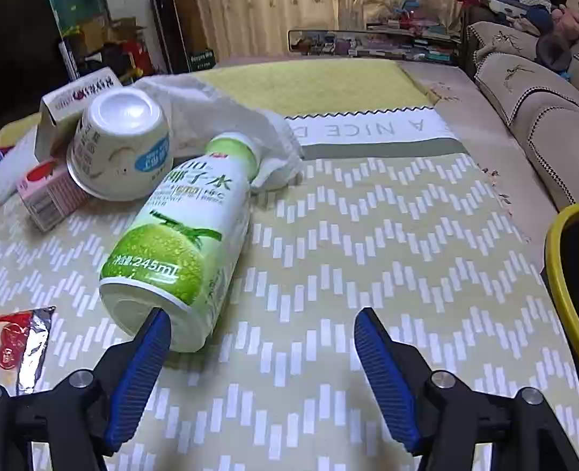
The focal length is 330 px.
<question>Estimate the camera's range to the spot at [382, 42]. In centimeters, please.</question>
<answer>roughly 210.4cm</answer>
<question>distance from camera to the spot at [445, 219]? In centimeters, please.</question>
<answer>roughly 21.4cm</answer>
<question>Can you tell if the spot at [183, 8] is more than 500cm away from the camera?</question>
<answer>nope</answer>
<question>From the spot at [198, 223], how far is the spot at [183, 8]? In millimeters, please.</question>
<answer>roughly 2812mm</answer>
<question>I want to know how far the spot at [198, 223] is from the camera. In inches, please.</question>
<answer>roughly 6.3in</answer>
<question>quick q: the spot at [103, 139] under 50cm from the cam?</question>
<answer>yep</answer>
